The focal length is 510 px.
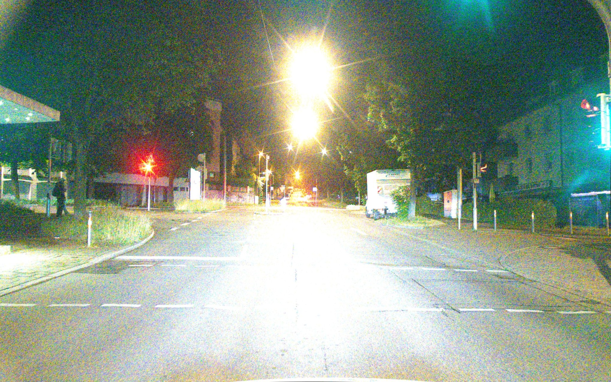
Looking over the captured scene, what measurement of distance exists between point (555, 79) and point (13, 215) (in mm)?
36979

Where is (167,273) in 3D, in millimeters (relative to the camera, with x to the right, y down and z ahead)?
(-2766, 1579, 9966)

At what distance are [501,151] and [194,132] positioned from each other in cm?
2855

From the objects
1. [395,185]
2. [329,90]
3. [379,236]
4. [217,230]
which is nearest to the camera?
[379,236]

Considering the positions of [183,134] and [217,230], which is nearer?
[217,230]

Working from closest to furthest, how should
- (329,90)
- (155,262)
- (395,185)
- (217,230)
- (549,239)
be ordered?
(155,262) → (549,239) → (217,230) → (395,185) → (329,90)

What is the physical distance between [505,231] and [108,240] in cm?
1582

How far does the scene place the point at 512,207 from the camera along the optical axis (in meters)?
27.2

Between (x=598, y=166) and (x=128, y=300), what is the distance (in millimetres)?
32290

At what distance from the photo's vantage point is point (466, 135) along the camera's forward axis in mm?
25719

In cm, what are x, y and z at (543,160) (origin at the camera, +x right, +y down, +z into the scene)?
(1782, -196, 3929)

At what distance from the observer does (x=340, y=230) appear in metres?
23.0

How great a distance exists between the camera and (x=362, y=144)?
41951 mm

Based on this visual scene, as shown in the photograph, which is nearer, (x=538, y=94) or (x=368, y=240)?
(x=368, y=240)

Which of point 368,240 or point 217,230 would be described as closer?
point 368,240

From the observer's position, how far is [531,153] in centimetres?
4132

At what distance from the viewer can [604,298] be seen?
26.0ft

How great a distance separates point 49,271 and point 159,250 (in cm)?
430

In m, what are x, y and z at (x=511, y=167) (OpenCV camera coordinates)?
(18.06, -1.76, 46.18)

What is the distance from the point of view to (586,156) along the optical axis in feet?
110

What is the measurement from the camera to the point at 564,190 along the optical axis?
117 ft

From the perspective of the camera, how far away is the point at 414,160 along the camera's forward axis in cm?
2678

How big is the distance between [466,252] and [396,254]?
211 centimetres
